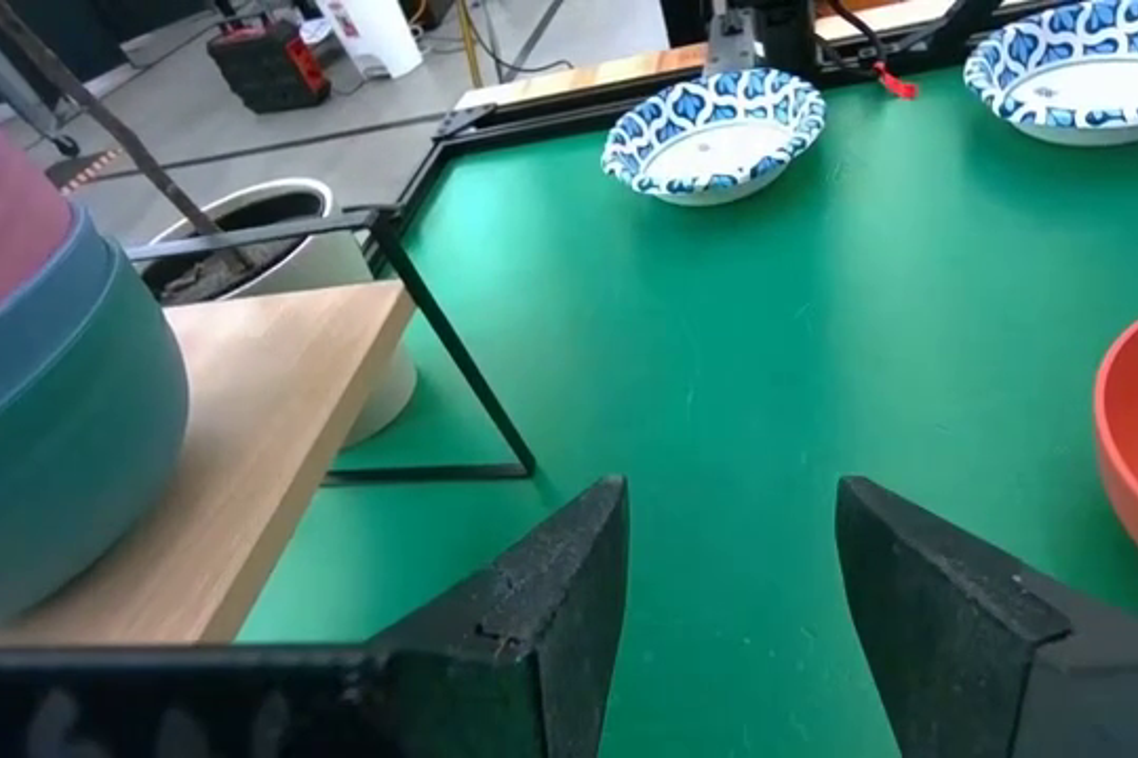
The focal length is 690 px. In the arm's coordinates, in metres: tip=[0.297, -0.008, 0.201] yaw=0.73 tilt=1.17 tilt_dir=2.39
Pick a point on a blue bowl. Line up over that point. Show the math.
Blue bowl: pixel (76, 424)
Where the gripper would land: below the picture
Offset right in the picture ≈ -0.176 m
Offset up in the picture ≈ 0.060 m
Picture right, in the arm's axes = (cos(yaw), sin(yaw)) = (cos(0.73), sin(0.73)) = (0.745, 0.667)
Picture up, in the arm's axes = (-sin(yaw), cos(yaw)) = (-0.667, 0.745)
Move = offset right × picture right + offset up × picture up = -0.176 × (0.745, 0.667) + 0.060 × (-0.667, 0.745) = (-0.171, -0.073) m
New position = tip + move = (0.297, -0.008) + (-0.171, -0.073) = (0.126, -0.081) m
Distance to move = √((-0.171)² + (-0.073)²) = 0.186 m
Already lined up (within 0.02 m)? 0.186 ≥ 0.02, so no
